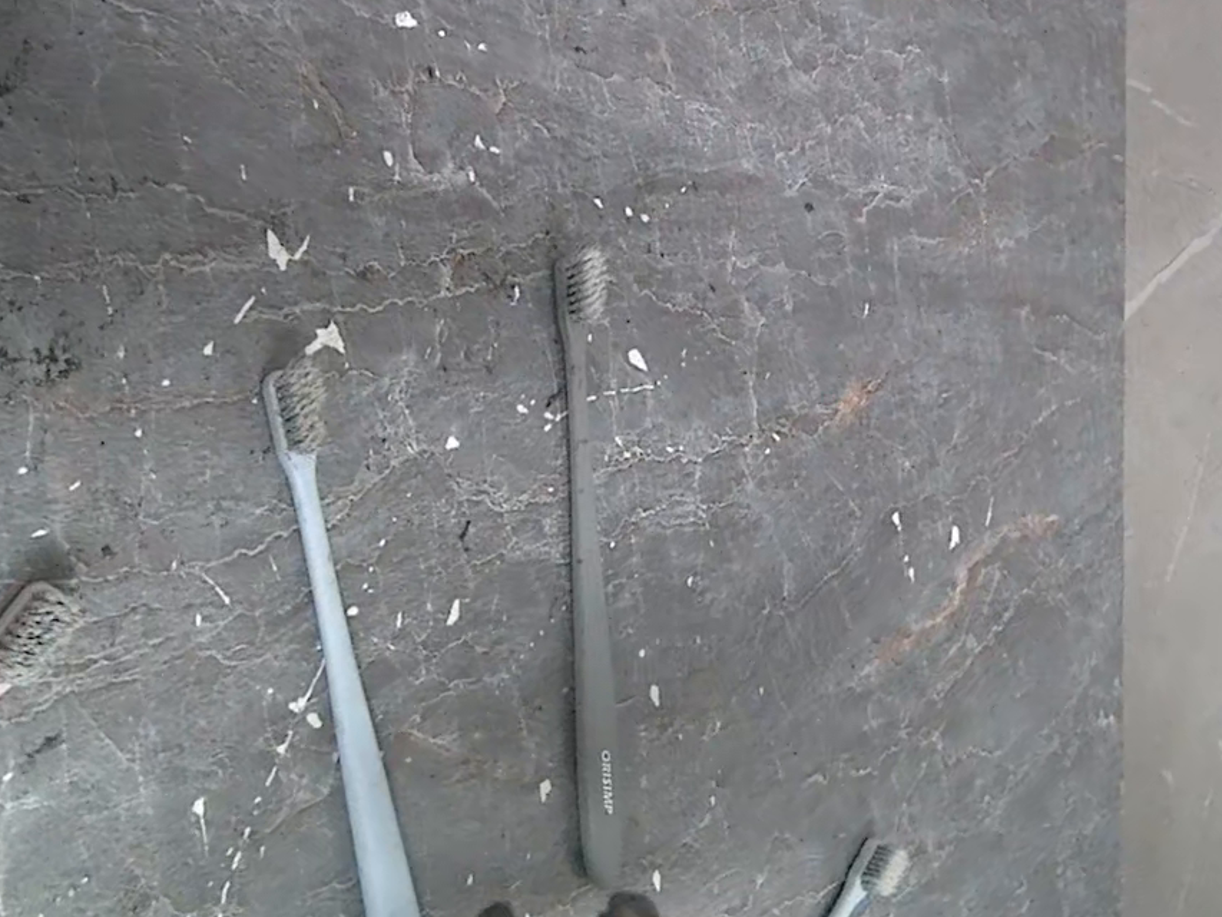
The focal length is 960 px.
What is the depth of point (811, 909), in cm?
36.7
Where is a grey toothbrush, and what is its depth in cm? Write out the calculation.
Position in the image: (583, 271)
Edges: (581, 250), (597, 883)
Apparent span = sqrt((597 - 581)^2 + (883 - 250)^2) = 633 px
True span: about 18.4 cm
Distance from the camera = focal length * true span / apparent span = 960 * 18.4 / 633 = 27.9 cm
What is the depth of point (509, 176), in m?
0.29
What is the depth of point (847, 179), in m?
0.40
